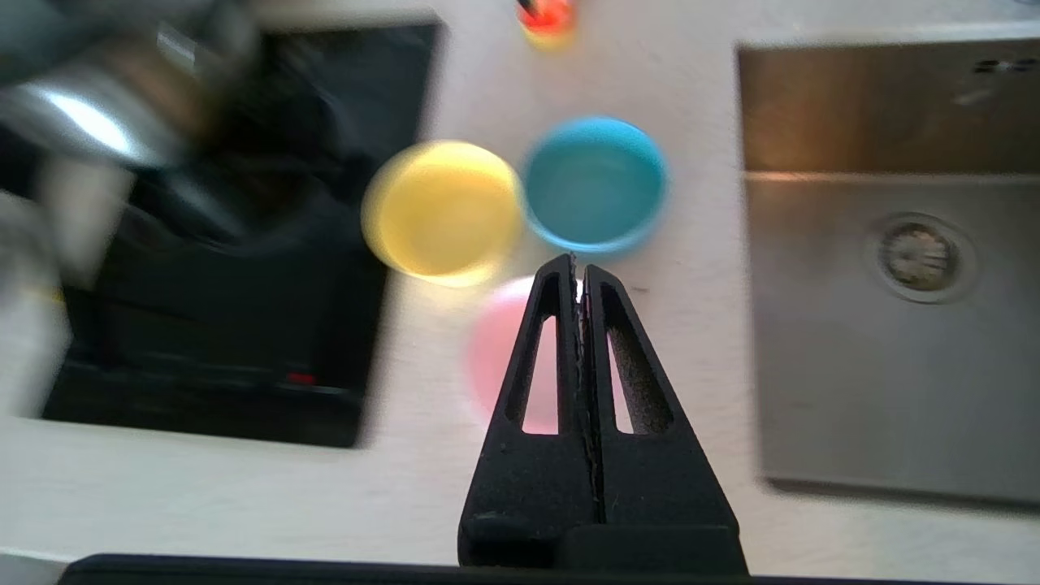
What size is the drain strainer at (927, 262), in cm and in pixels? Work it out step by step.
Real size ≈ 11.5 cm
Opposite edges: (885, 220), (958, 293)
Apparent size = √((958 - 885)² + (293 - 220)²) = 103 px
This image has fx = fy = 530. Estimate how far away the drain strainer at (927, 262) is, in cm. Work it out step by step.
Depth = focal length × real size / apparent size = 530 × 11.5 / 103 = 59.2 cm
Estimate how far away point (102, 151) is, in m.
0.45
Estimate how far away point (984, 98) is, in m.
0.54
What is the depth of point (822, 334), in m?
0.61
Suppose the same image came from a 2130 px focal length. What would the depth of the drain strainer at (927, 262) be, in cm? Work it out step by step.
Depth = focal length × real size / apparent size = 2130 × 11.5 / 103 = 237.8 cm
